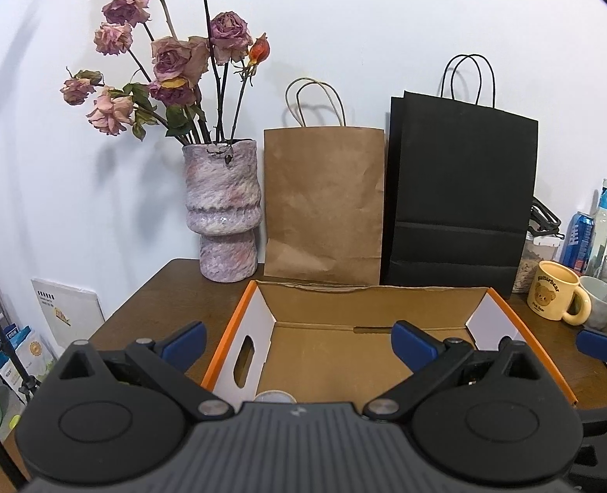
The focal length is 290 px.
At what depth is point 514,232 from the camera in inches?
15.93

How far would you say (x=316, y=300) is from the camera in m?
0.374

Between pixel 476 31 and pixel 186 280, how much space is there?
0.754 metres

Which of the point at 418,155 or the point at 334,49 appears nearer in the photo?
the point at 418,155

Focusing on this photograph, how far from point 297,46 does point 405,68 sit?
20.0cm

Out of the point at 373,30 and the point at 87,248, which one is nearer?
the point at 373,30

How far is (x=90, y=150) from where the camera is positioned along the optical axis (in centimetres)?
55.4

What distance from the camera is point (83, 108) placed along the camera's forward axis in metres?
0.513

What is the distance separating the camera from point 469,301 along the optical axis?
357 mm

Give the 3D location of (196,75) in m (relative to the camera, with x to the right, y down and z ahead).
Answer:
(-0.138, -0.224, 0.313)

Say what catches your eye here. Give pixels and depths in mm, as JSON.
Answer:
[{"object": "black paper bag", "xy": [461, 194], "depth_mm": 403}, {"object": "brown paper bag", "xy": [323, 202], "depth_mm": 479}]

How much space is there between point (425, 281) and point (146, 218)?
0.602m

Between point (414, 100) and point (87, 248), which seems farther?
point (87, 248)

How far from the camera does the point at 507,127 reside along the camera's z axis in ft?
1.156

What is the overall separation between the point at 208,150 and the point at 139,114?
13.5cm

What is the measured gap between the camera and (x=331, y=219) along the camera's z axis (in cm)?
48.3

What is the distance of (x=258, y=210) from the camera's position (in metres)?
0.495

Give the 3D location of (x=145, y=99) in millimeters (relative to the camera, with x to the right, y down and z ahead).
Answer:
(-268, -253, 397)
